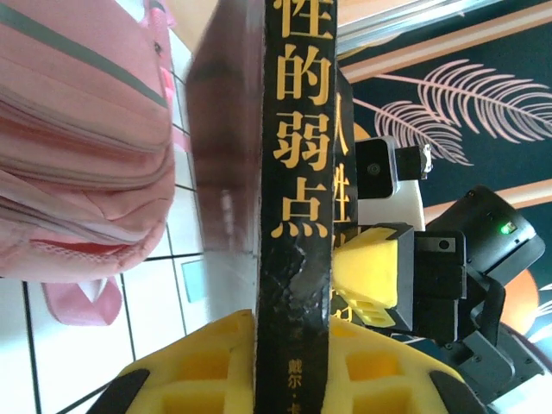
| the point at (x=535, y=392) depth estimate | 27.6 cm. |
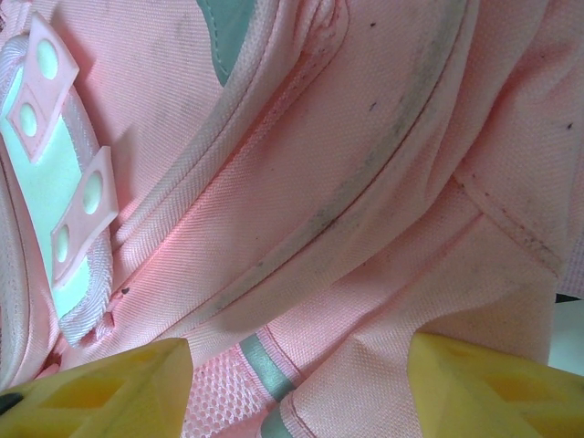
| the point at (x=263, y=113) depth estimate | 8.7 cm. |
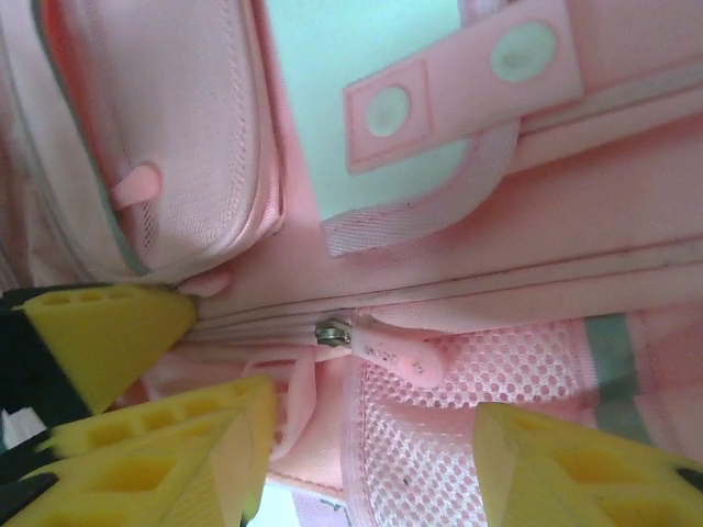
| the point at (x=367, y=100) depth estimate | 11.4 cm. |
